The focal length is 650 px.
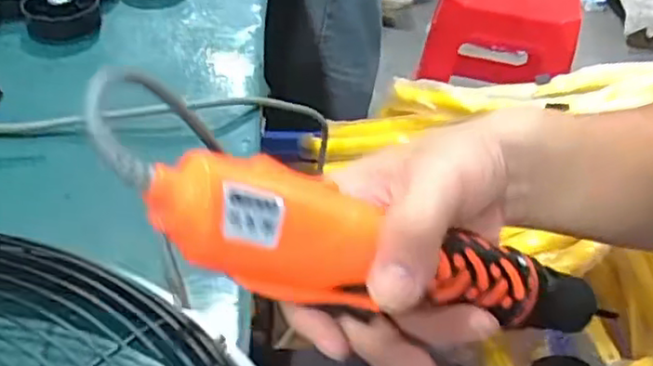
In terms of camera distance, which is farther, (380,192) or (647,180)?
(647,180)

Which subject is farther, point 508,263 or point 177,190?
point 508,263

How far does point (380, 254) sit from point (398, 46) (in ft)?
6.46

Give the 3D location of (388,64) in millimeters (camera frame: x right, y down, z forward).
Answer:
(201, -386, 2127)

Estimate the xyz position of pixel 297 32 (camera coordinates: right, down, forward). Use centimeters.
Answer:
(-5.2, -26.8, 116.4)

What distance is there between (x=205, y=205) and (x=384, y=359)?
108 mm

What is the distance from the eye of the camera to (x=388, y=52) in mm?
2123

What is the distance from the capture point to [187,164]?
24.7 centimetres

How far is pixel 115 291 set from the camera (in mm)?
349

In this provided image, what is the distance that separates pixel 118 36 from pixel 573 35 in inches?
39.38

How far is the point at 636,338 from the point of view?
0.74 m

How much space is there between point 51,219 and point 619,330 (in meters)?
0.62

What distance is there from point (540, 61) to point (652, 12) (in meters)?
1.00

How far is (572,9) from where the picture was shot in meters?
1.50

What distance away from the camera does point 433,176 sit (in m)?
0.28

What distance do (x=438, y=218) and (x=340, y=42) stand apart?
99.0 cm

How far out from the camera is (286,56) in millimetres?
1192

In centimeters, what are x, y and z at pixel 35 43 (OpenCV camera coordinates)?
(-25.5, -12.3, 57.4)

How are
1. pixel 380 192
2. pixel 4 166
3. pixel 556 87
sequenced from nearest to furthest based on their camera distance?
pixel 380 192 < pixel 4 166 < pixel 556 87

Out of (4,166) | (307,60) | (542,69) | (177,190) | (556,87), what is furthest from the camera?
(542,69)

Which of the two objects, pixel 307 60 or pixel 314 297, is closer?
pixel 314 297

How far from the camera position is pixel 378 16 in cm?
119.9

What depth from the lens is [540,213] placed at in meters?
0.36
